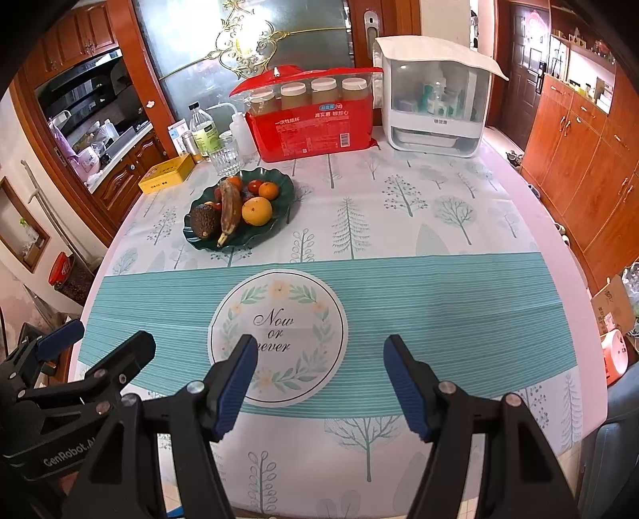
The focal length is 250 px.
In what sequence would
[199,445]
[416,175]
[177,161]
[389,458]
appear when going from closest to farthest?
[199,445]
[389,458]
[416,175]
[177,161]

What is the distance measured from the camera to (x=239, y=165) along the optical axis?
0.56 metres

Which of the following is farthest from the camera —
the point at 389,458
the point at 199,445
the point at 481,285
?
the point at 481,285

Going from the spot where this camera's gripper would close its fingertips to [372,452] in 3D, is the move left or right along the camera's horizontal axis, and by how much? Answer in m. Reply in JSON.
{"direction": "right", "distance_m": 0.059}

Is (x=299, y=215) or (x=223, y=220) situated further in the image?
(x=299, y=215)

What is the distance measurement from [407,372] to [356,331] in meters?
0.23

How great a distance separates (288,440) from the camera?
0.24m

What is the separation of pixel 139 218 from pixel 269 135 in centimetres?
43.7

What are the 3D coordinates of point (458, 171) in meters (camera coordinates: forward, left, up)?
(0.470, -0.324, 0.242)

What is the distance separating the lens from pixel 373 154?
53.5cm

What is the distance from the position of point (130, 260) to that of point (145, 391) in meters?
0.33

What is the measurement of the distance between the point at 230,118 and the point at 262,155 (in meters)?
0.25

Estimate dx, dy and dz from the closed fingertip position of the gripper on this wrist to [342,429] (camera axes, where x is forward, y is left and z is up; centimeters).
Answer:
(11.6, -2.5, -14.7)

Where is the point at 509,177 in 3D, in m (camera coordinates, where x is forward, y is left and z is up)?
(0.453, -0.489, 0.253)

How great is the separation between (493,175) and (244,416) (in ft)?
2.31

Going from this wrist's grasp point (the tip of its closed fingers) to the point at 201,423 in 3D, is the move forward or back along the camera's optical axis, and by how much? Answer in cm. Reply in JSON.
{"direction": "back", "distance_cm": 6.4}

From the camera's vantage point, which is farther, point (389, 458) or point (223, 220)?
point (223, 220)

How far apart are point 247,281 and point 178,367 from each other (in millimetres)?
178

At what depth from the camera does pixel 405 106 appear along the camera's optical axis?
0.43 meters

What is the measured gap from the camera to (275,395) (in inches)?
10.94

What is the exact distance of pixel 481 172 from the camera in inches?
18.31

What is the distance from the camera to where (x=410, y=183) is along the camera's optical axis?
0.46m

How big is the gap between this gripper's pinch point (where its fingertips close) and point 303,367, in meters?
0.19

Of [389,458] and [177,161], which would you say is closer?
[389,458]

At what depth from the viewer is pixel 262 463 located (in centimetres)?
22.7

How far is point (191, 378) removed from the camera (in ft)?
0.97

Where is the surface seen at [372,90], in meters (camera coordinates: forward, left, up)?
(0.425, -0.116, 0.416)
